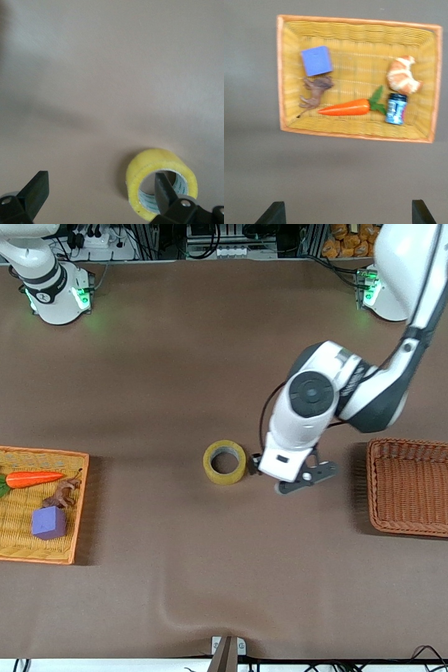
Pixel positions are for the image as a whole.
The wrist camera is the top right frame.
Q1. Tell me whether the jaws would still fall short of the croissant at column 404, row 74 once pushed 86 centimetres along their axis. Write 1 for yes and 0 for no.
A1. 0

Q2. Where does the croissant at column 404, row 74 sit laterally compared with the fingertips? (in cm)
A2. 11.7 centimetres to the right

